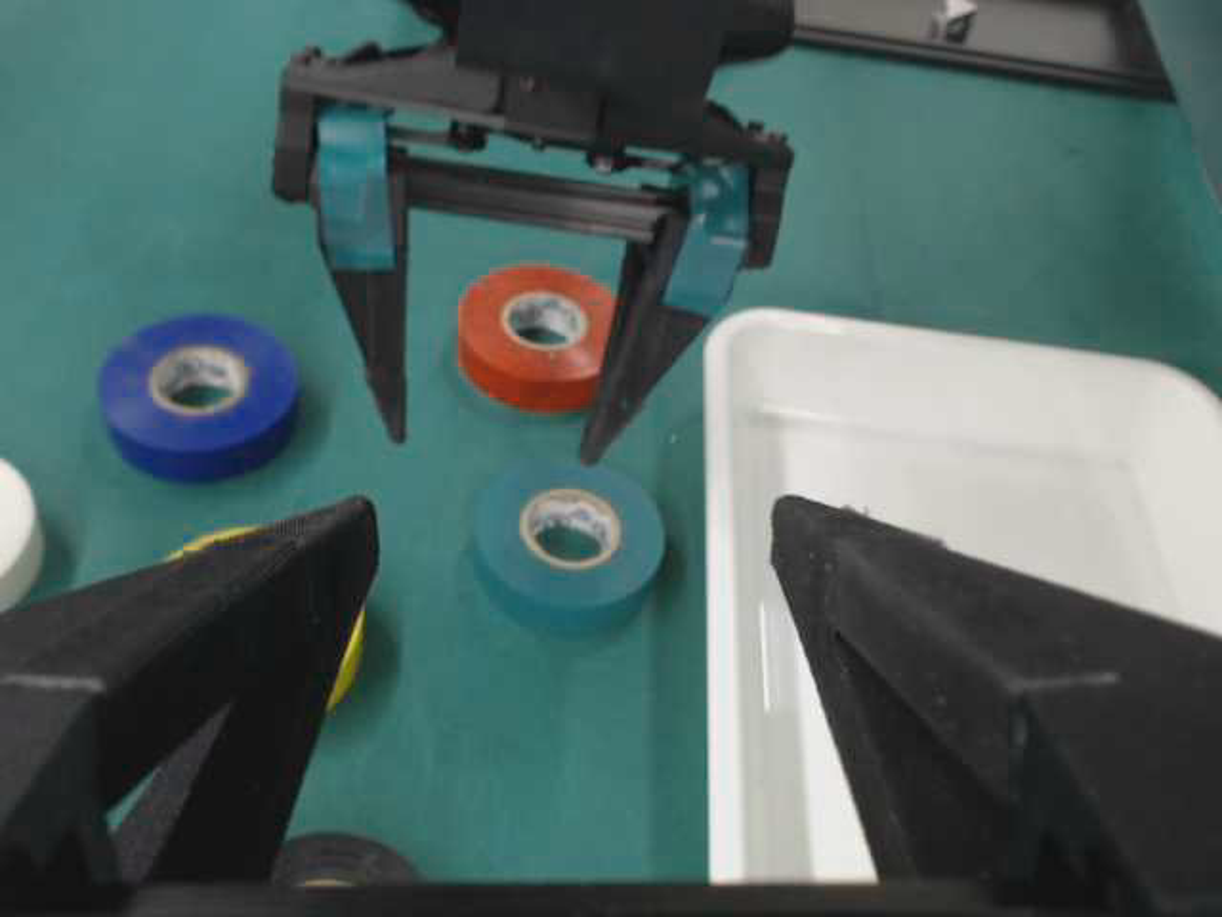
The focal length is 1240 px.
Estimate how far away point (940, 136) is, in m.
0.69
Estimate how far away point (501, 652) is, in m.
0.42
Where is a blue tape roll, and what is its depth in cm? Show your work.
Location: (226, 438)
Endpoints: (102, 398), (296, 398)
Size in the image = 296 − 102 = 194 px
Physical size ≈ 6.8 cm
Distance = focal length × physical size ÷ size in the image = 1240 × 6.8 ÷ 194 = 43.5 cm
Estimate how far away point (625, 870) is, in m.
0.38
